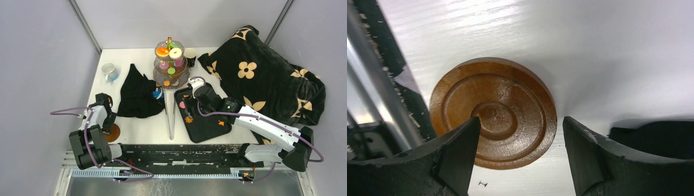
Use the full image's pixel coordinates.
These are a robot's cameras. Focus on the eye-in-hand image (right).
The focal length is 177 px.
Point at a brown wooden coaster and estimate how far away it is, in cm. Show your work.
Location: (494, 112)
Edges: (446, 73), (545, 150)
Size in pixels = sqrt((545 - 446)^2 + (150 - 73)^2) = 125 px
Physical size ≈ 10.8 cm
Distance = focal length * physical size / size in pixels = 177 * 10.8 / 125 = 15.3 cm
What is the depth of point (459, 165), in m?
0.101
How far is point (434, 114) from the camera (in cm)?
15.4
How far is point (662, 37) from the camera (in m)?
0.121
